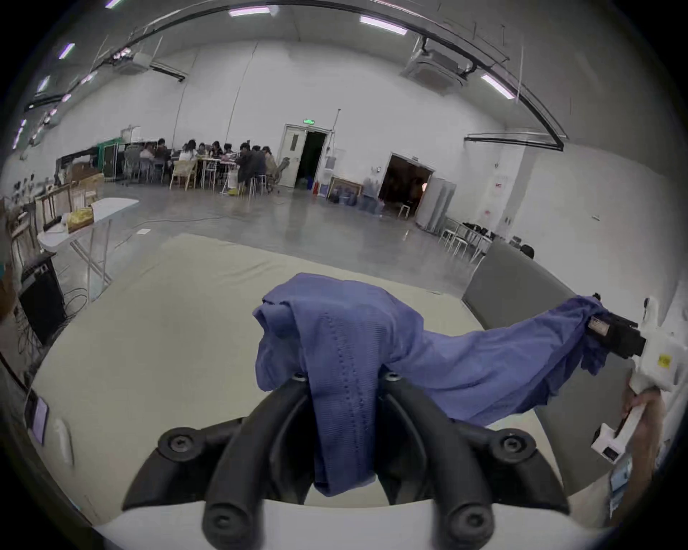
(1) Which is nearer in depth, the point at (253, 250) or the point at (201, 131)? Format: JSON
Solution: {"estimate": "point at (253, 250)"}
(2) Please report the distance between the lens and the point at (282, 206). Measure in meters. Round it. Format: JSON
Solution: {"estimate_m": 4.1}
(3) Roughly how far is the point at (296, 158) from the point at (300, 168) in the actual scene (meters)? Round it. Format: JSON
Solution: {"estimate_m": 0.4}
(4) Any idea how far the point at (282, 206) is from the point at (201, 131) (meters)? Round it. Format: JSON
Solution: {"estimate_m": 5.0}
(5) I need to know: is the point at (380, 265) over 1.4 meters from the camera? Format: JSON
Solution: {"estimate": true}
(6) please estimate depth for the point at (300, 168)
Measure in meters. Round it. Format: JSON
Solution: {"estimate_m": 6.2}
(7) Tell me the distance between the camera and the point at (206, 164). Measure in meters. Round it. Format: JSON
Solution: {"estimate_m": 3.6}
